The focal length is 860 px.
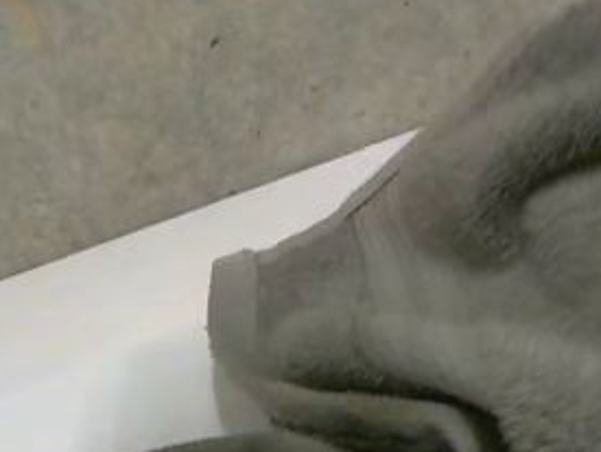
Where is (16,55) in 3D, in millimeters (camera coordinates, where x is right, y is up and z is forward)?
(-173, 104, 523)

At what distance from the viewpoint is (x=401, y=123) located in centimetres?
58.1

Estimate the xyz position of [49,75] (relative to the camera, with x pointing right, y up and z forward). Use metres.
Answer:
(-0.154, 0.094, 0.530)

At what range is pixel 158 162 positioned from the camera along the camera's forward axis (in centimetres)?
56.1

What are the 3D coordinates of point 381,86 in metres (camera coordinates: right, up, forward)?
(0.055, 0.095, 0.571)

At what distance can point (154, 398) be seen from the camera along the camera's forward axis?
0.368 meters

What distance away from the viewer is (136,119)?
549mm

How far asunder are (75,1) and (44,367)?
0.738 feet

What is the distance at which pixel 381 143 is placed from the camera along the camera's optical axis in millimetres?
580

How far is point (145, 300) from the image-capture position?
0.461 meters

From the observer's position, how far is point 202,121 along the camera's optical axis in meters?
0.557

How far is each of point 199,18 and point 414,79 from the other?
14.9 centimetres

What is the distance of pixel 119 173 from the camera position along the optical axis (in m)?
0.558

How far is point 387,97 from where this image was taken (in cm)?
57.5
